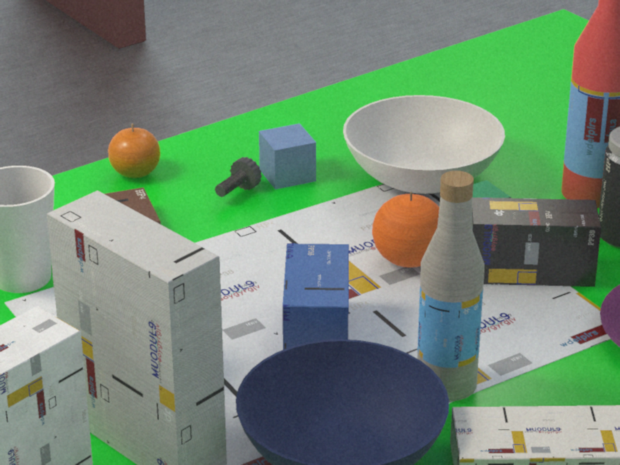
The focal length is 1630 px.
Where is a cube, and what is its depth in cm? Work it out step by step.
Location: (287, 156)
Opposite edges: (282, 126), (293, 185)
Span in pixels = sqrt((293 - 282)^2 + (185 - 126)^2) = 60 px
True span: about 7.3 cm
Distance = focal length * true span / span in pixels = 1630 * 7.3 / 60 = 198.3 cm
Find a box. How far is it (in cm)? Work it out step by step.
Location: (315, 293)
Opposite edges: (283, 296), (348, 296)
Span in pixels = 348 - 283 = 65 px
True span: about 6.4 cm
Distance = focal length * true span / span in pixels = 1630 * 6.4 / 65 = 160.5 cm
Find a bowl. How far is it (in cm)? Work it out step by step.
Location: (342, 405)
Opposite edges: (235, 402), (449, 402)
Span in pixels = 449 - 235 = 214 px
True span: about 19.4 cm
Distance = focal length * true span / span in pixels = 1630 * 19.4 / 214 = 147.8 cm
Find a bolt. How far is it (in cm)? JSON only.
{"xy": [240, 177], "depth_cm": 192.1}
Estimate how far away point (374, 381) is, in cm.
156.2
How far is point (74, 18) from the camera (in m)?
4.057
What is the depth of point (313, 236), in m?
1.849
